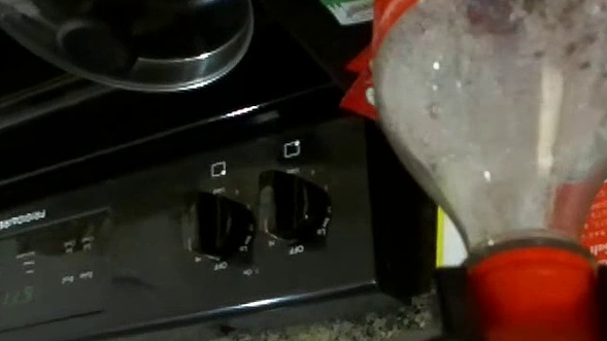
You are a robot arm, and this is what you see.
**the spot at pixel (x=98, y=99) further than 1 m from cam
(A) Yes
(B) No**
(B) No

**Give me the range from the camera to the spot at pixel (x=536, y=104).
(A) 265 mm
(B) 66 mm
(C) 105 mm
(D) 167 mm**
(D) 167 mm

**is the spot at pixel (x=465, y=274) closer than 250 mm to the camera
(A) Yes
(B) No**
(A) Yes

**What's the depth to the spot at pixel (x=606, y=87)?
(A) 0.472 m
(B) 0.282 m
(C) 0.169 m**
(C) 0.169 m

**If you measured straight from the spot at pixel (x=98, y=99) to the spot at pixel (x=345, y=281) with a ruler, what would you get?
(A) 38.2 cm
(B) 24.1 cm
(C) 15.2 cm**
(A) 38.2 cm

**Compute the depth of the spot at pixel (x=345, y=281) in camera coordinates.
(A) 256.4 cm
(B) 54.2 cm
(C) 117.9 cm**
(B) 54.2 cm

